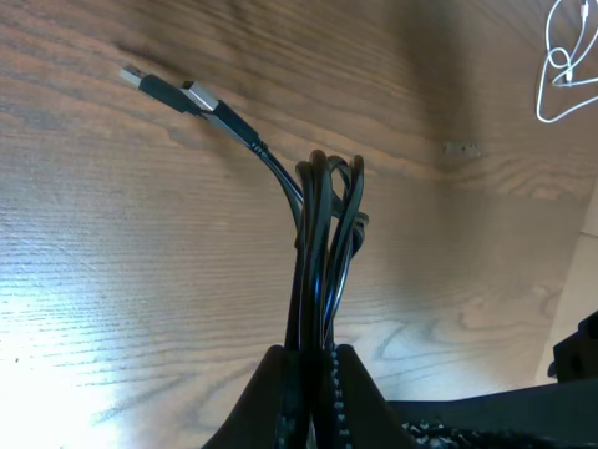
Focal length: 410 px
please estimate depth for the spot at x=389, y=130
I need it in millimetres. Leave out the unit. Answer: 397
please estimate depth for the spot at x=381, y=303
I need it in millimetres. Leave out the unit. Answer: 465
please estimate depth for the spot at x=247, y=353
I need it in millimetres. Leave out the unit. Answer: 365
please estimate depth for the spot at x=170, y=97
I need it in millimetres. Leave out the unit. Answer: 262
